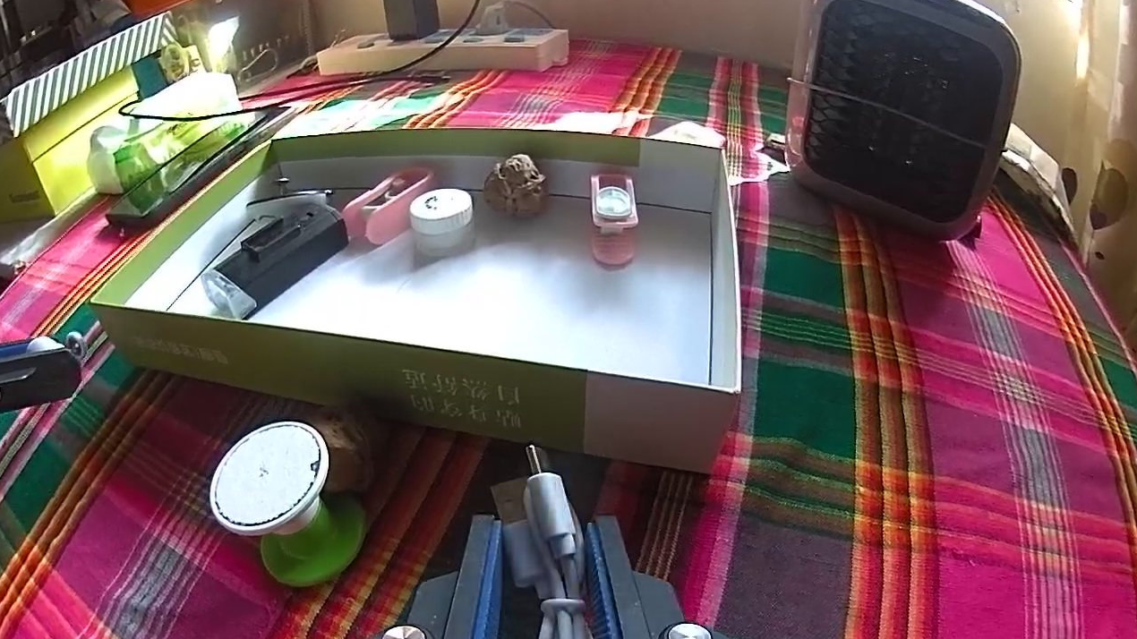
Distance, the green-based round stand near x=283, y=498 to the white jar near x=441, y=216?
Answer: Best guess: 13.8 centimetres.
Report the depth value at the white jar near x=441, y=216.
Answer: Roughly 21.4 centimetres from the viewpoint.
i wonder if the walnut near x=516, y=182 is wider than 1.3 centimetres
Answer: yes
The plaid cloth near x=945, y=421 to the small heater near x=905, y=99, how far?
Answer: Around 15.3 centimetres.
